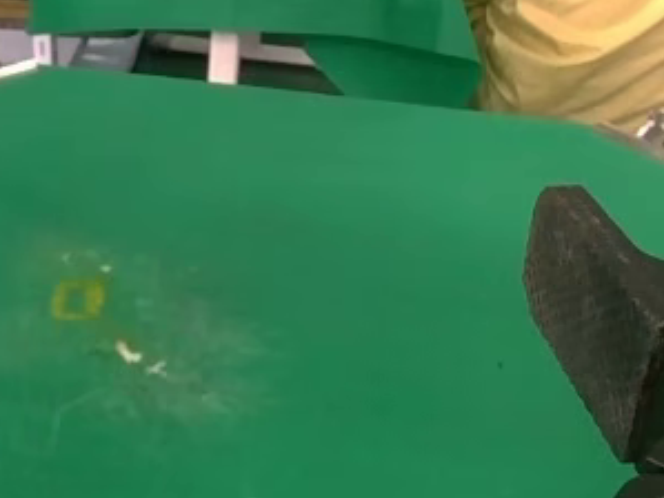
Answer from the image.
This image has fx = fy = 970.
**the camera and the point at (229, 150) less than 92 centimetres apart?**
yes

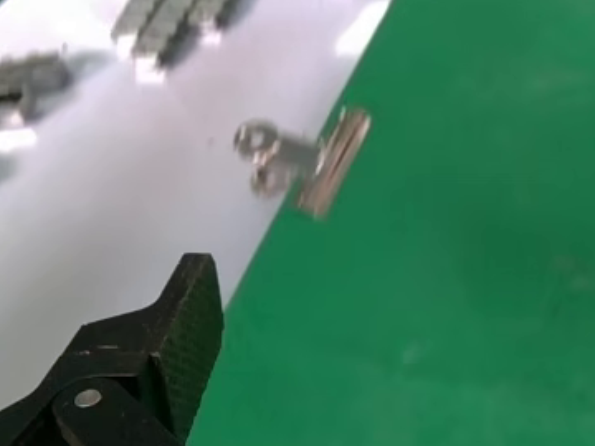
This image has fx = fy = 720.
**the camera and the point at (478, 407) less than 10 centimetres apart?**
no

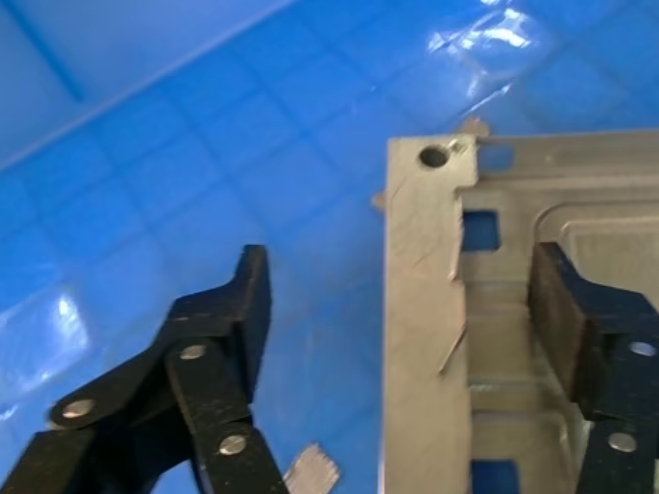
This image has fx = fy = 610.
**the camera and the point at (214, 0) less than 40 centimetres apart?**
yes

